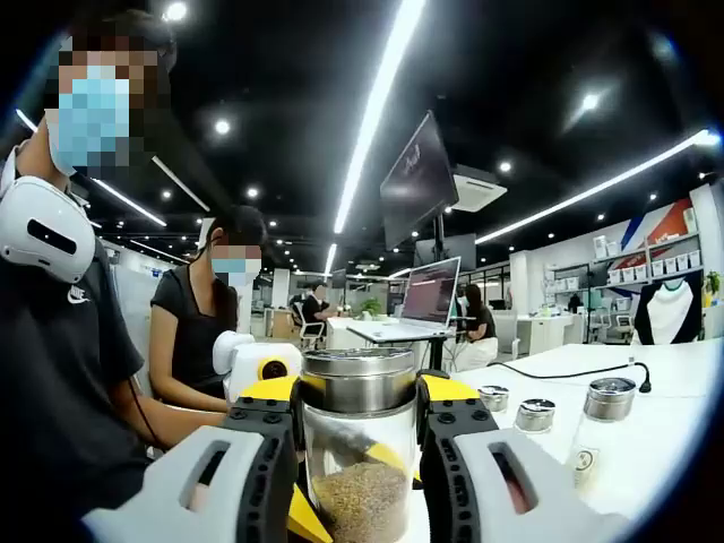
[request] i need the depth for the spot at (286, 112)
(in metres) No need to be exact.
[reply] Close to 2.12 m.
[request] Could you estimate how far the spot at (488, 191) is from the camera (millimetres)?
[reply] Its depth is about 2768 mm.
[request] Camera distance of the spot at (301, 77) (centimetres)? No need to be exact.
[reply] Close to 165 cm.
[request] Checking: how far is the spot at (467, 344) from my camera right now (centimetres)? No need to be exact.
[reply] The camera is 192 cm from the spot at (467, 344).
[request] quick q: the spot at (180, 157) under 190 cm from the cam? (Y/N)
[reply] N.
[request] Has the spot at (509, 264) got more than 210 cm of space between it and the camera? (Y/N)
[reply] Y.
